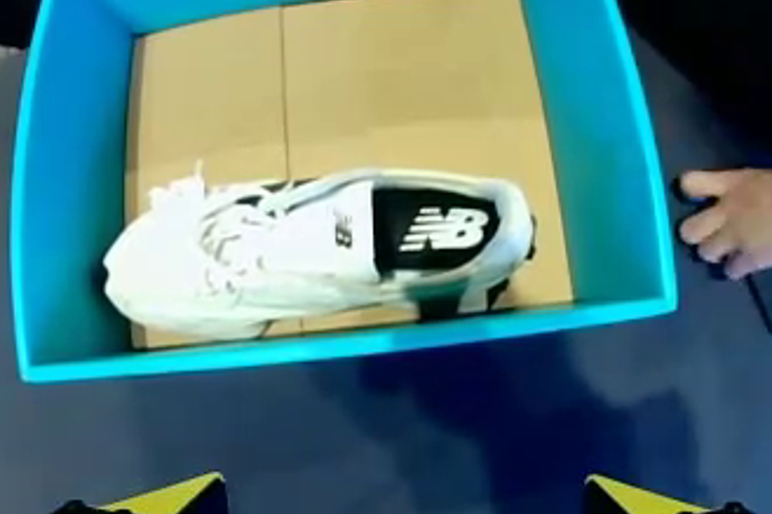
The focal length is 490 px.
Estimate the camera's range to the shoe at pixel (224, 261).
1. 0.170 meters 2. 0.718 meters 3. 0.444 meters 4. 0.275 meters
4.
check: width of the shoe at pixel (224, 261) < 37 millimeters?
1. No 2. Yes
1.
